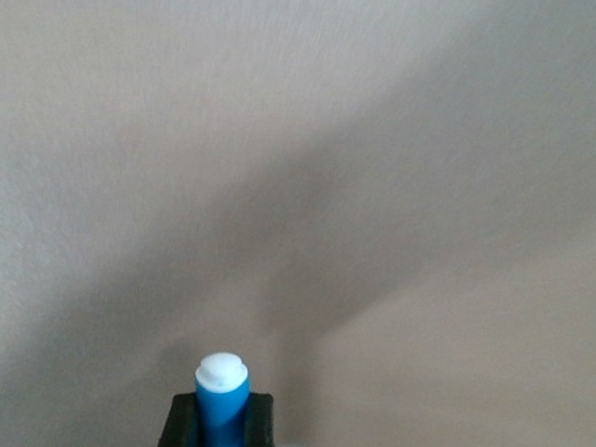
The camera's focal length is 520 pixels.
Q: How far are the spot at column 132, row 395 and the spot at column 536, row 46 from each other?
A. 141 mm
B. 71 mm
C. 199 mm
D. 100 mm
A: C. 199 mm
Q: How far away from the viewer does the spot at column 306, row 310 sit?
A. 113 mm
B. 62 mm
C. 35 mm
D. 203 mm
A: D. 203 mm
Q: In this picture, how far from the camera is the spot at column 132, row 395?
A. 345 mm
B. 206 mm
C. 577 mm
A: B. 206 mm
